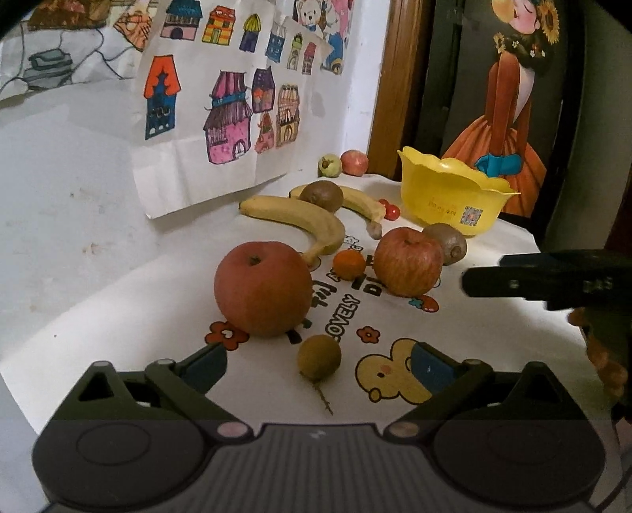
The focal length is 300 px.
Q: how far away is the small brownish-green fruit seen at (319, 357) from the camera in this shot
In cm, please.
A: The small brownish-green fruit seen at (319, 357) sits about 17.0 cm away.
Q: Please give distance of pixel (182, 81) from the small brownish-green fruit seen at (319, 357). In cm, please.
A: roughly 27.2 cm
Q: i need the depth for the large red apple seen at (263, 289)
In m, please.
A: Roughly 0.176 m from the viewpoint.
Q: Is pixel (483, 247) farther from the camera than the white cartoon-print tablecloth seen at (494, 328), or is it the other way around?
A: It would be pixel (483, 247).
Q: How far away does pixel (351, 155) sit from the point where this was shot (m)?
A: It's roughly 0.636 m from the lens.
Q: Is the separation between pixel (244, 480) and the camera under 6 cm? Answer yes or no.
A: Yes
